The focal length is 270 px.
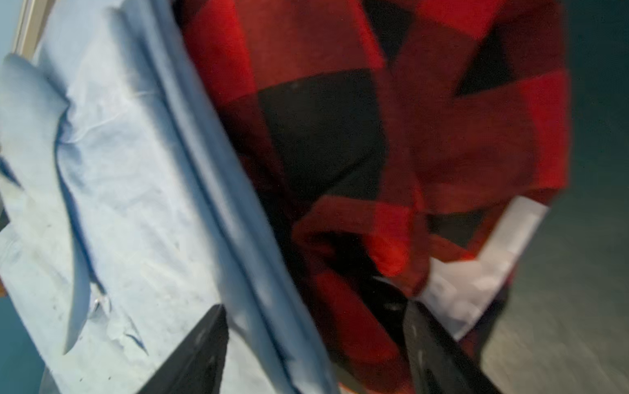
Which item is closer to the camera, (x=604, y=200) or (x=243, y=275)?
(x=243, y=275)

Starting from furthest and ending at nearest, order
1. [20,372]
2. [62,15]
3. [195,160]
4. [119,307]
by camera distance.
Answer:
[20,372], [119,307], [62,15], [195,160]

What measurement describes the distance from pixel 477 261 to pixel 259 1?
12.4 centimetres

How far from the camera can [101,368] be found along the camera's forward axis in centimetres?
19.2

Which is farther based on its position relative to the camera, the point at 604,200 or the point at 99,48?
the point at 604,200

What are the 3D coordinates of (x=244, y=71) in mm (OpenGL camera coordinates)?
(-24, 40, -89)

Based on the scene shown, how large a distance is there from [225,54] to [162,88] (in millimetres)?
24

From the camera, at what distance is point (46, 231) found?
160 mm

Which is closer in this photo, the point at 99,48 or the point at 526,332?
the point at 99,48

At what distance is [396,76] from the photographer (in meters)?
0.08

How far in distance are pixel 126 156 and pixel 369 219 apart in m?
0.09

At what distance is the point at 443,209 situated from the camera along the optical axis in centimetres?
9.0

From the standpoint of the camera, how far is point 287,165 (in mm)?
92

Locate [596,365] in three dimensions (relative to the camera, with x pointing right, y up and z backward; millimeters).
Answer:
(131, -73, -138)

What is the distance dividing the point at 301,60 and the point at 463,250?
0.320 feet

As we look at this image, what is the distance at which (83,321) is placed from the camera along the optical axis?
178 millimetres

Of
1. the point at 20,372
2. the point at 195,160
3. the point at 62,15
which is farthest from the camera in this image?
the point at 20,372

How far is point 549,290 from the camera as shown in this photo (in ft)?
0.47

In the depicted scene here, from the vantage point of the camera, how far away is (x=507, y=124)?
0.279 ft

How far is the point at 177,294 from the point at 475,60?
12.8 cm

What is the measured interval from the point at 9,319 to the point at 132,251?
0.95 meters

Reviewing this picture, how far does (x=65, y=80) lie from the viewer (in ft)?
0.36

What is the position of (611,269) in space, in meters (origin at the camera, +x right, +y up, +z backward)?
(0.133, -0.029, -0.128)
